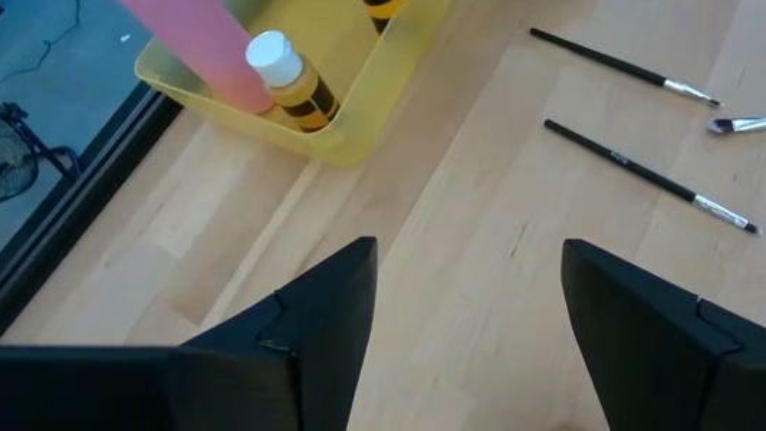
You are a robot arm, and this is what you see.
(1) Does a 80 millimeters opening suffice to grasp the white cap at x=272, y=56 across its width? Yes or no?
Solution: Yes
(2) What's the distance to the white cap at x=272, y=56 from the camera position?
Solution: ~27.2 centimeters
